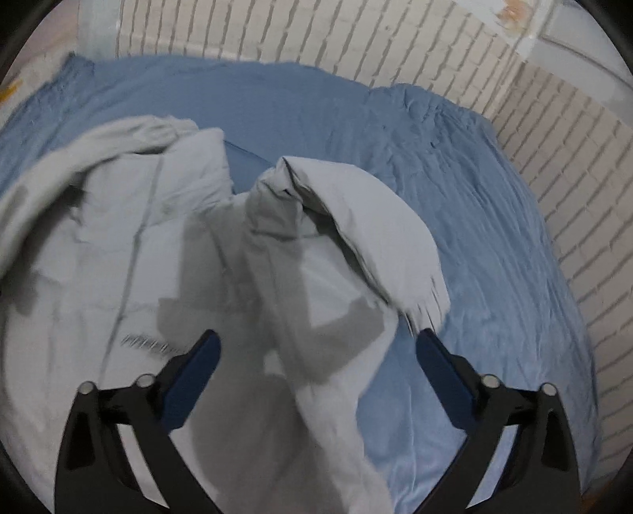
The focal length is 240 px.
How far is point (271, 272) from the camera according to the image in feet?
0.59

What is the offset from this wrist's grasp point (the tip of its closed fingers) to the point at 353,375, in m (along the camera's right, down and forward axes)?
(0.022, 0.048, 0.034)

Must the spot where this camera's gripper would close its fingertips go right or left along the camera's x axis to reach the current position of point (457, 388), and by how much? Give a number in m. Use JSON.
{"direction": "right", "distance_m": 0.049}

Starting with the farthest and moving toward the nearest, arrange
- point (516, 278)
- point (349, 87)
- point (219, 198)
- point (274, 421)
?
point (349, 87) > point (516, 278) > point (219, 198) > point (274, 421)

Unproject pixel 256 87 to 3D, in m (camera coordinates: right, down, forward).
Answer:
(-0.179, -0.476, 0.511)

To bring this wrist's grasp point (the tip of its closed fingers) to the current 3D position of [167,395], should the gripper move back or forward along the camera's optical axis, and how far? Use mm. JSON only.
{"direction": "back", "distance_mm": 70}

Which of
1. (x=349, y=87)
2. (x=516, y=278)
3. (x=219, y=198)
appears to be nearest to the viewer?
(x=219, y=198)

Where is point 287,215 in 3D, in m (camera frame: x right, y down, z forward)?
(-0.028, -0.037, 0.187)

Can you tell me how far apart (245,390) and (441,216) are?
450 mm

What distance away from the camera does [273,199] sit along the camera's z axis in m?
0.18

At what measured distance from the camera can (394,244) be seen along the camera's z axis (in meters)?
0.20

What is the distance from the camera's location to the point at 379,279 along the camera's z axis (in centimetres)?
18.1

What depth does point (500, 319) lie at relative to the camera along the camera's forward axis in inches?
13.65

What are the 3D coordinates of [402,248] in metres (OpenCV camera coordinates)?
(0.070, -0.011, 0.200)

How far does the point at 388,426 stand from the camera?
203mm

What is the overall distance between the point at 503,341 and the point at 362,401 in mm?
301

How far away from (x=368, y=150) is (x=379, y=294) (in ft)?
1.22

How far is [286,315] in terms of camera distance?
169 mm

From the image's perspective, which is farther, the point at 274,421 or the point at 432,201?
the point at 432,201

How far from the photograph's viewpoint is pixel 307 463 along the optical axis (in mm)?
155

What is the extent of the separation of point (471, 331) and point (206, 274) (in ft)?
1.21

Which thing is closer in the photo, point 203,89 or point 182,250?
point 182,250

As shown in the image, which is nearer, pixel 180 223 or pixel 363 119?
pixel 180 223

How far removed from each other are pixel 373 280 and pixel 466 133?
0.98m

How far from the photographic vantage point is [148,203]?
0.18m

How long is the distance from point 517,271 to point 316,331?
56.8cm

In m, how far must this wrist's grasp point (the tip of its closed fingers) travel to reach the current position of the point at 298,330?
0.04
